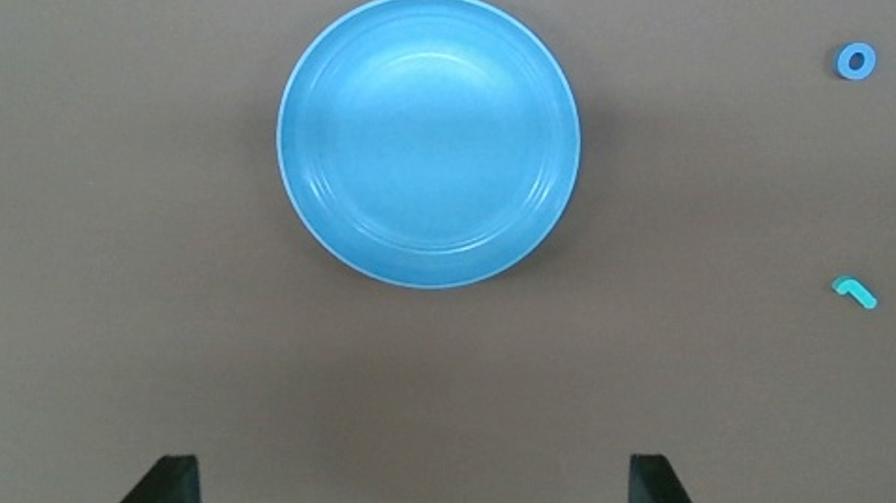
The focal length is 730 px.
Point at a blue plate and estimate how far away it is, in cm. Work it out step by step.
Position in the image: (429, 141)
Endpoints: (278, 140), (579, 140)
Size in pixels = 579 − 278 = 301 px
Real size ≈ 19.8 cm
Distance from the camera = focal length × real size / size in pixels = 730 × 19.8 / 301 = 48.0 cm
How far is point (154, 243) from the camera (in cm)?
51.9
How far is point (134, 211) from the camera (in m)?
0.513
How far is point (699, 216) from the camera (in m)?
0.514
